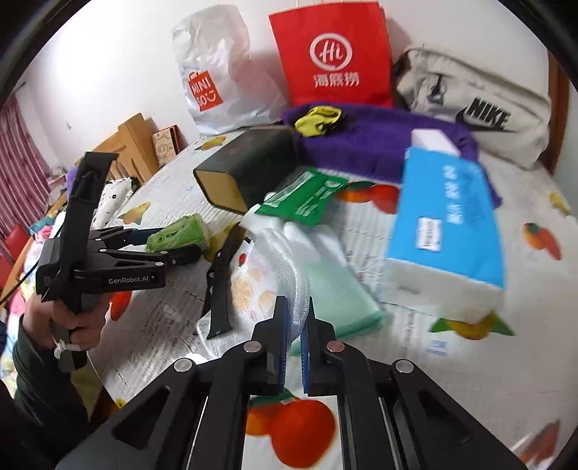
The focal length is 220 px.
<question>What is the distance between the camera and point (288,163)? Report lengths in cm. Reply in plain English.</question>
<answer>It's about 28.2 centimetres away.</answer>
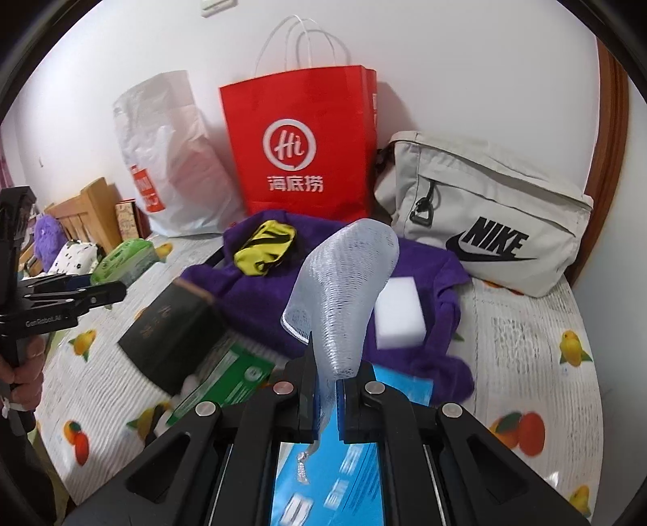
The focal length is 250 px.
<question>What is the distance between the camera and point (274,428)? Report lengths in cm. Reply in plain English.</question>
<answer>It's about 6.2 centimetres away.</answer>
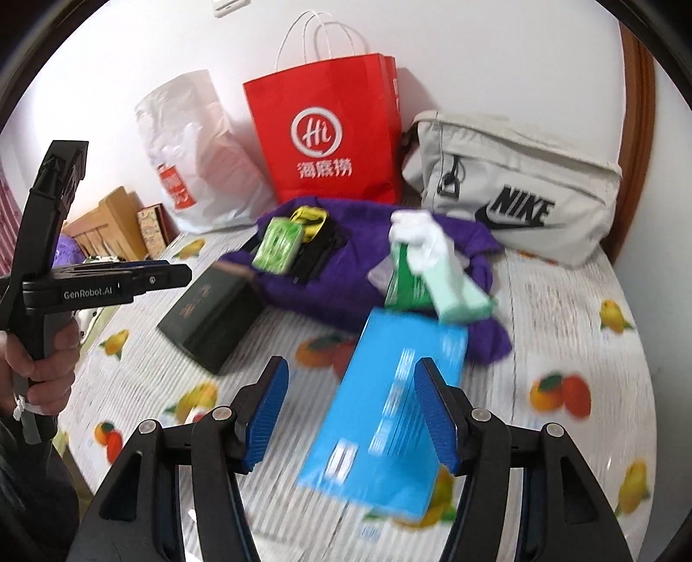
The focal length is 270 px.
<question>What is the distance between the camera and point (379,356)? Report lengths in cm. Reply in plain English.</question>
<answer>It's about 20.1 centimetres away.</answer>
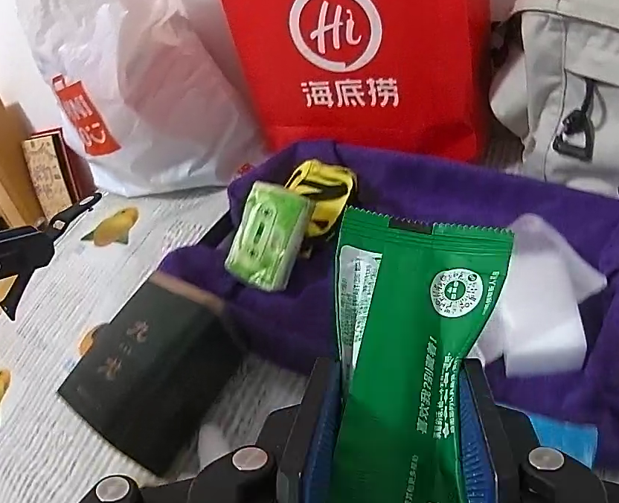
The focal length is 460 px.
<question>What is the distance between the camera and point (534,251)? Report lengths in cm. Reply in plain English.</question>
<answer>It's about 28.2 centimetres away.</answer>
